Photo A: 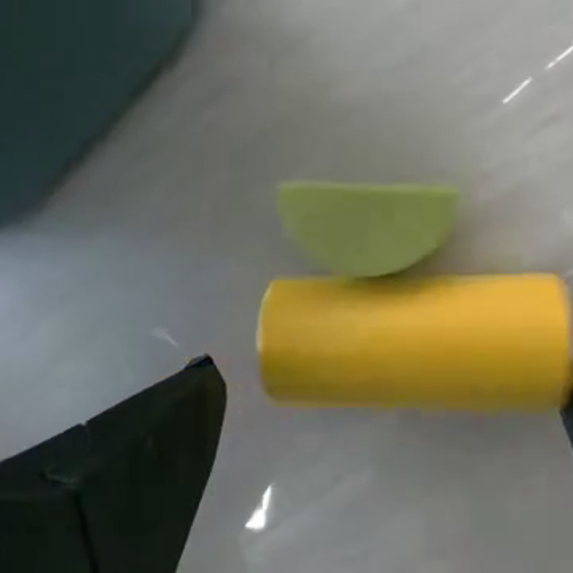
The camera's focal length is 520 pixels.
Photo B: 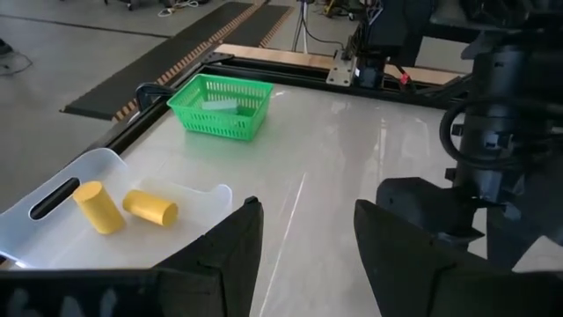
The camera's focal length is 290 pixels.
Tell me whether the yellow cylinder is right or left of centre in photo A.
Right
